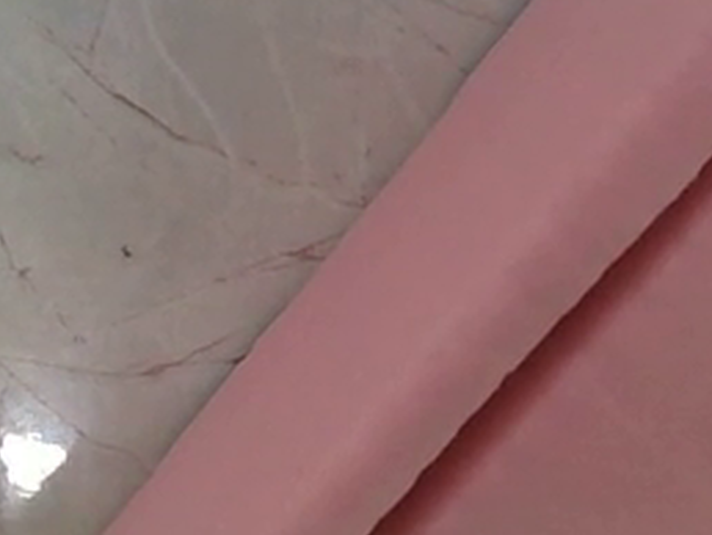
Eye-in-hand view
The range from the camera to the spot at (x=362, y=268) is 9cm.
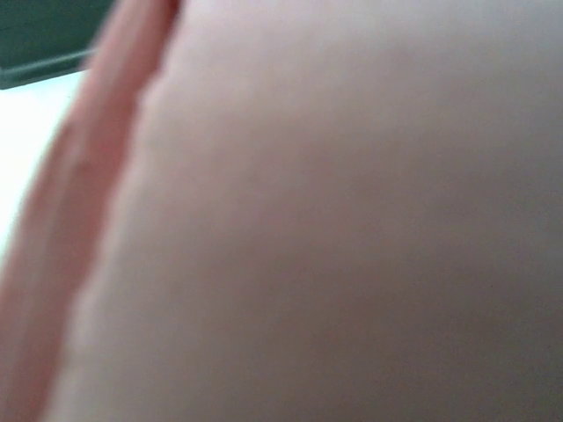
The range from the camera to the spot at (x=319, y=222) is 12cm.
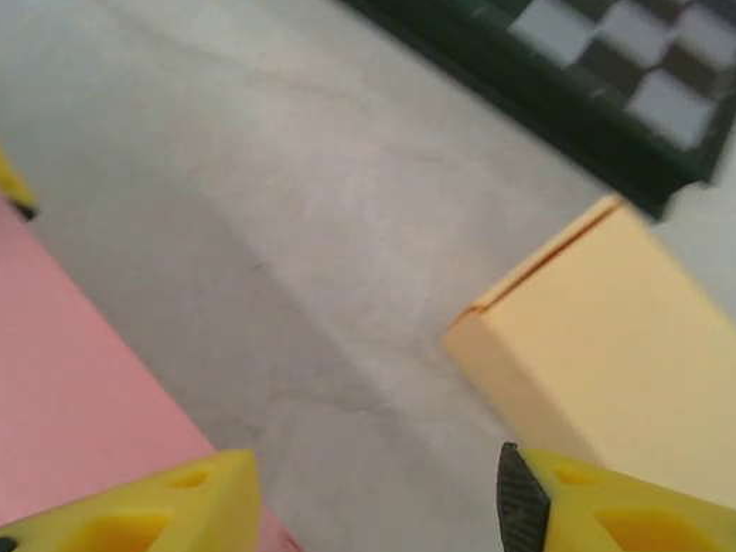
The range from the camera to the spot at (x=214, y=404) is 23cm.
